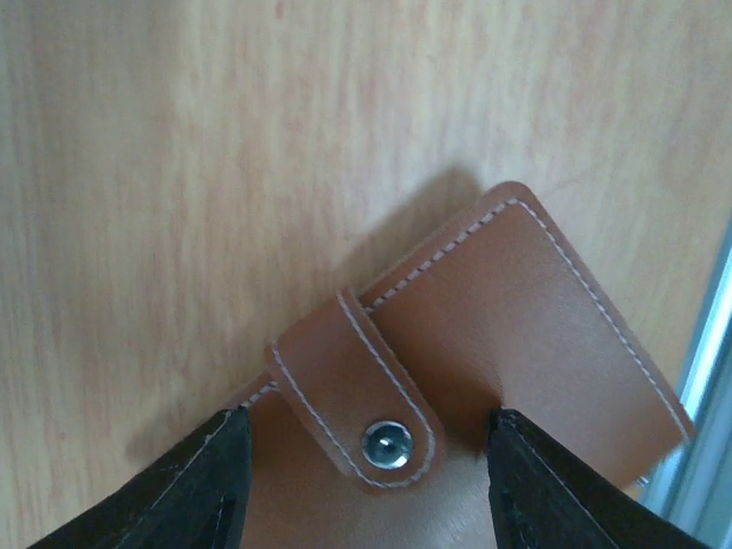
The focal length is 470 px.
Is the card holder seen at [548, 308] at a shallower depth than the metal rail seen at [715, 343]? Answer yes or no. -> Yes.
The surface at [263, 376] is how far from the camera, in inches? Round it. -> 4
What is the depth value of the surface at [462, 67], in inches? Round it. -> 4
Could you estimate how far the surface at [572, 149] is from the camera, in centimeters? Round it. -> 10
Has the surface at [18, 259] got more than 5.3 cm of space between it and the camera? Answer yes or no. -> Yes.
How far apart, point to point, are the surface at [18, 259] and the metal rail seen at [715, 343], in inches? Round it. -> 7
